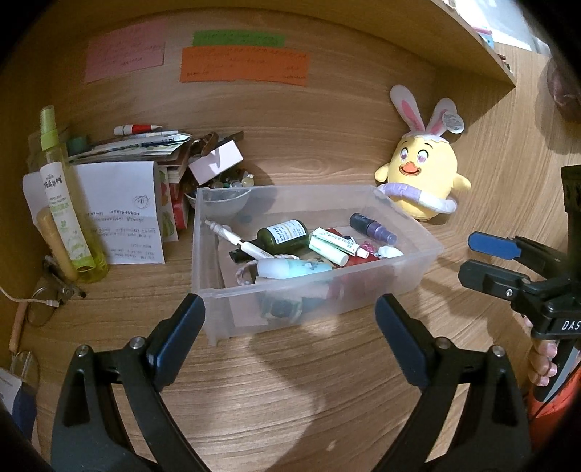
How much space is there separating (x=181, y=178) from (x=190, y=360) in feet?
0.739

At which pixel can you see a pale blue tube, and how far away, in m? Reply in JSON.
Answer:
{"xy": [294, 269], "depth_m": 0.204}

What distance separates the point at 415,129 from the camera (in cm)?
38.5

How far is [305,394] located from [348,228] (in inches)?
10.41

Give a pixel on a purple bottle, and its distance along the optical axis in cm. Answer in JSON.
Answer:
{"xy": [372, 227], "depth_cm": 30.5}

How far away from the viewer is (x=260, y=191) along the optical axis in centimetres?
27.7

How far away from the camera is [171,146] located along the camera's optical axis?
21.5 centimetres

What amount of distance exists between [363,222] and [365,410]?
25.2cm

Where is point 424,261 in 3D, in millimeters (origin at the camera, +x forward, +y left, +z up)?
(220, -151, -30)

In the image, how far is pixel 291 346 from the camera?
188mm

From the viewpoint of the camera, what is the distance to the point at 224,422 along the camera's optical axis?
0.122m

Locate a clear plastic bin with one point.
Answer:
[214,291]

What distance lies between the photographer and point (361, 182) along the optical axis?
47.7 centimetres

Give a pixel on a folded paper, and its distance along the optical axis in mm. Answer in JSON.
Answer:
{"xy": [120, 211], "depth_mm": 199}

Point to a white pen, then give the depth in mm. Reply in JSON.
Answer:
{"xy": [236, 243], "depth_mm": 232}

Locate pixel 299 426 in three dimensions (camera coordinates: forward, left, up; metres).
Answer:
(0.126, -0.007, -0.148)

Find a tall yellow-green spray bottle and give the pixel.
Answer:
[67,214]

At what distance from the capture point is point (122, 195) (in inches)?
7.47

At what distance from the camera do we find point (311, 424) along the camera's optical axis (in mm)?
128

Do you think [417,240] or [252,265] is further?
[417,240]

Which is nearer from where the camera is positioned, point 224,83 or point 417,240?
point 417,240

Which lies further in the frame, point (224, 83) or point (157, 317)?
point (224, 83)

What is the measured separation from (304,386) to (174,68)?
0.433 m
